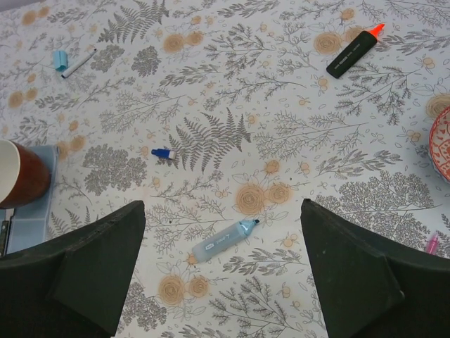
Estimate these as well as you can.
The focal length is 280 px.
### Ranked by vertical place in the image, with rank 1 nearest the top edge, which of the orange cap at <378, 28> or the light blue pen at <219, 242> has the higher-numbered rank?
the light blue pen

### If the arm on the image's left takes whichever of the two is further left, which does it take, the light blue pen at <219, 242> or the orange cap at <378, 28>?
the light blue pen

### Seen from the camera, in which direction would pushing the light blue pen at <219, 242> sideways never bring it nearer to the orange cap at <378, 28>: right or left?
left

